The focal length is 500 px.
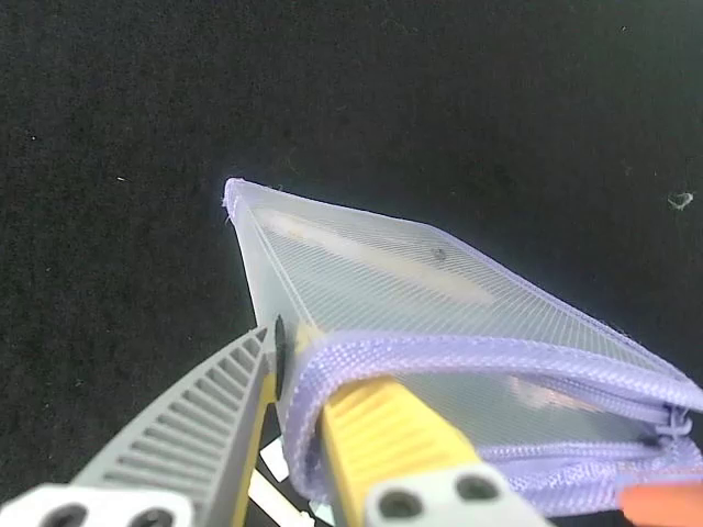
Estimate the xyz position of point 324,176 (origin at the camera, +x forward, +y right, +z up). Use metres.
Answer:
(0.303, -0.009, 0.049)

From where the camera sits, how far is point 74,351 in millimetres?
262

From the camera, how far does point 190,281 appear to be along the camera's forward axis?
0.279 metres

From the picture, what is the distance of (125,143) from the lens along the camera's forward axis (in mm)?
274

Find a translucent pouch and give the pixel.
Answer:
(439, 298)

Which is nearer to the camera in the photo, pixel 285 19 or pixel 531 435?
pixel 531 435

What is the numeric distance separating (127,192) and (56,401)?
4.51 inches

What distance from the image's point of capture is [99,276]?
0.267 meters

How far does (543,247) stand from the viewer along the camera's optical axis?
1.123ft

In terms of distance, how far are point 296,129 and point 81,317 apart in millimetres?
158

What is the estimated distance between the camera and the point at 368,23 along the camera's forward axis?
1.038 feet

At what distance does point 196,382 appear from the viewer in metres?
0.105

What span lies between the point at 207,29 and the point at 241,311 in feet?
0.537

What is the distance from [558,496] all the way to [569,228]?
0.252 m

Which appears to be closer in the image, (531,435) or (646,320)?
(531,435)

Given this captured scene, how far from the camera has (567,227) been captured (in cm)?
34.9

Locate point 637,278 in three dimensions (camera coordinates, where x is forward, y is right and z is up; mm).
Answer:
(360, 214, -15)

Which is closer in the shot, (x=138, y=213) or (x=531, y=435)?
(x=531, y=435)
